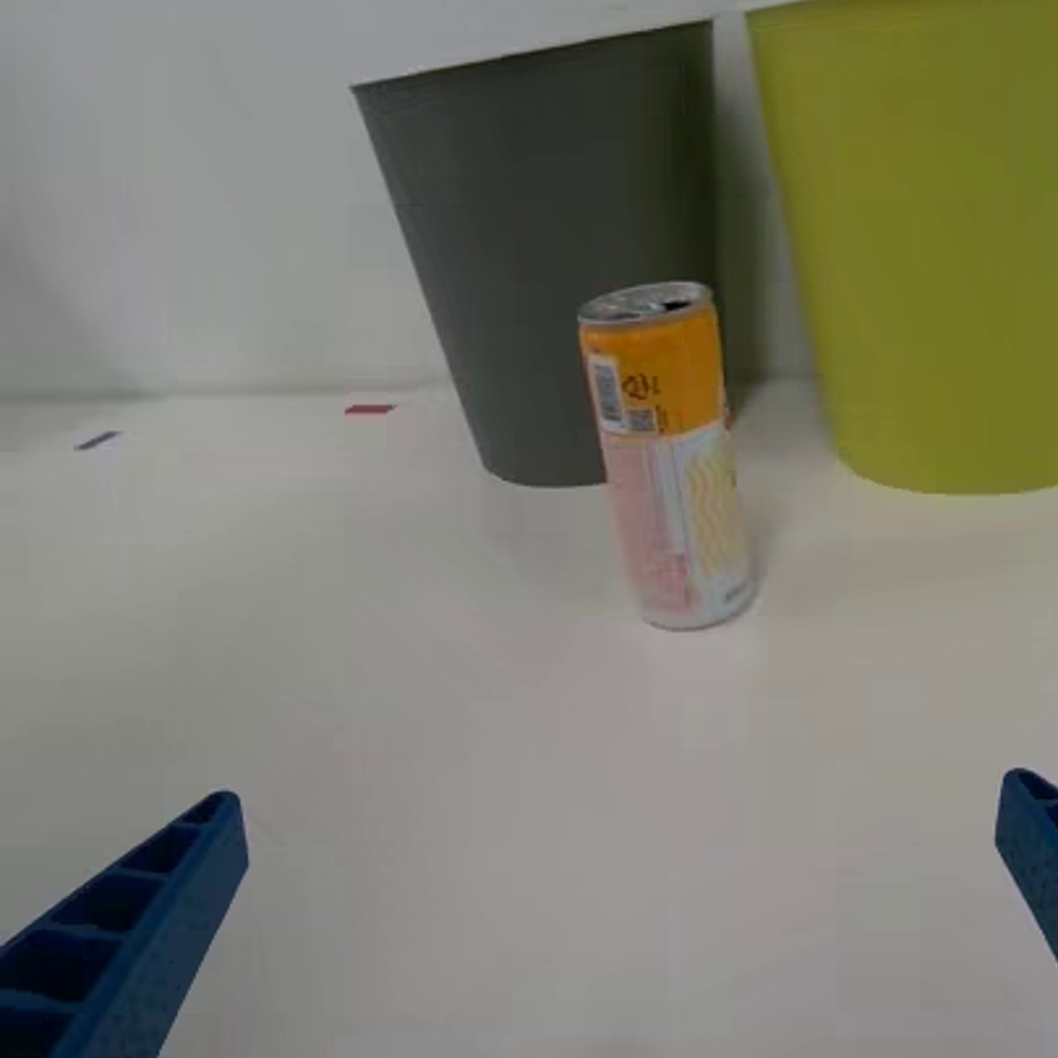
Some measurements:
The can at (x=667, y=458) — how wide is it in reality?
roughly 5.0 cm

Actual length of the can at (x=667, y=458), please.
roughly 14.1 cm

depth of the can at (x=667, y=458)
roughly 38.8 cm

